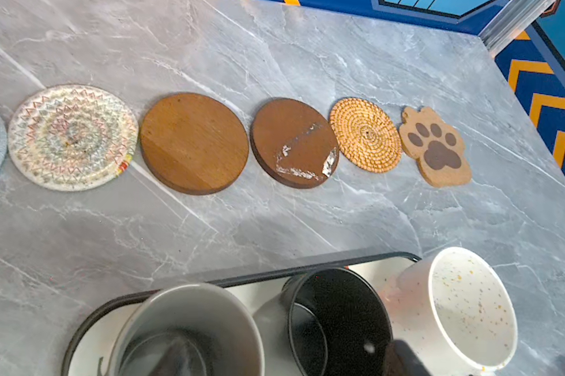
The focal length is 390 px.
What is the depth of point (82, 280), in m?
0.30
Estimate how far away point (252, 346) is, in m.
0.22
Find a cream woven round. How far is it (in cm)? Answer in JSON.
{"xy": [74, 126], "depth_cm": 35.7}
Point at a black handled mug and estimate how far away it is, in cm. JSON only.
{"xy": [323, 326], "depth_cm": 34.4}
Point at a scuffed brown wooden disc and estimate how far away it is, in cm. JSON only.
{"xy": [293, 133], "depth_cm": 45.0}
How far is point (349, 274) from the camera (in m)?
0.29
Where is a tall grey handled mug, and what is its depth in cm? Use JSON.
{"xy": [200, 314], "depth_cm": 25.6}
